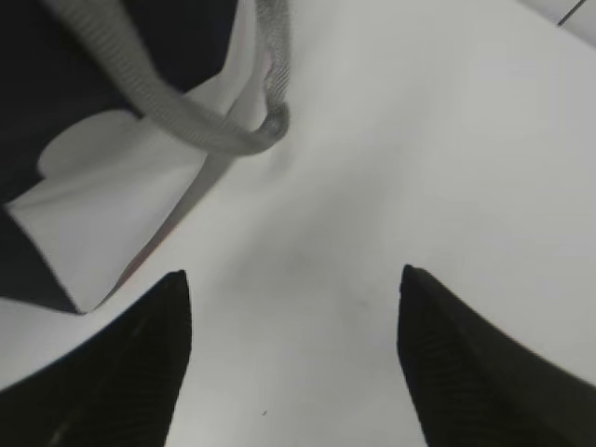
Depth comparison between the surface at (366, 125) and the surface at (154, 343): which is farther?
the surface at (366, 125)
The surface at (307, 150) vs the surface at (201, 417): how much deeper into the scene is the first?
7.1 cm
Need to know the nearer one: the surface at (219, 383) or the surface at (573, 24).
the surface at (219, 383)
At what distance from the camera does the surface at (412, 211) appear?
31.3 cm
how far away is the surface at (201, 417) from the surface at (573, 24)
43.8 cm
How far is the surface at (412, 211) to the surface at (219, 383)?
16.4 cm
